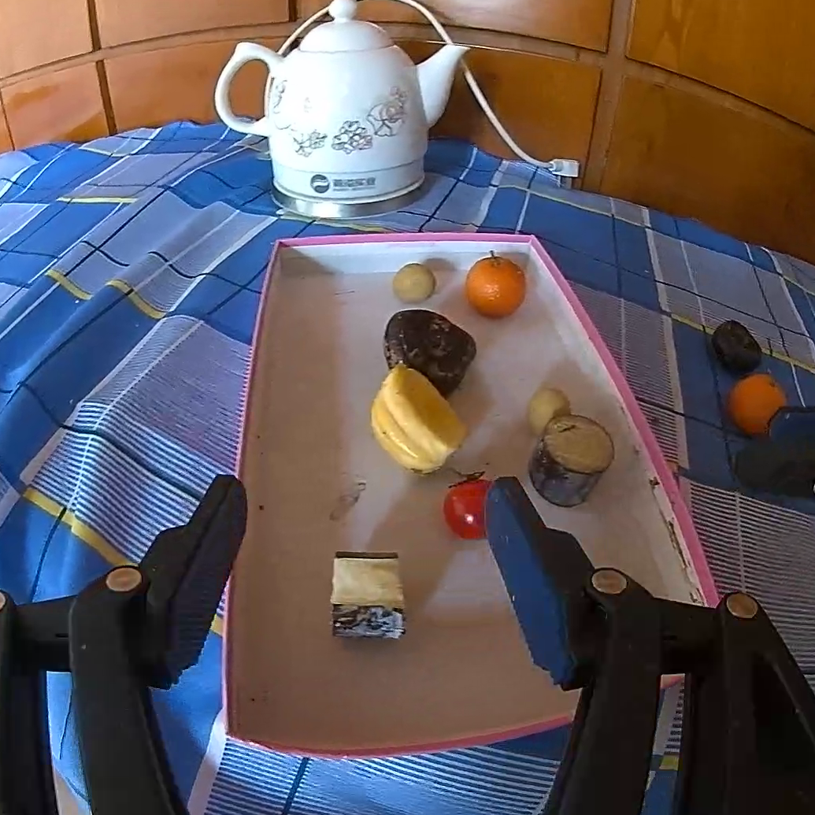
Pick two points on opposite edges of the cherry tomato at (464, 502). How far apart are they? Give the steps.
Physical span ≈ 2.7 cm
Edges: (461, 539), (468, 474)
Span in the image = √((468 − 461)² + (539 − 474)²) = 65 px
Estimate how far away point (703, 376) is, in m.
0.277
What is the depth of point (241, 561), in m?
0.170
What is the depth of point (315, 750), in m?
0.111
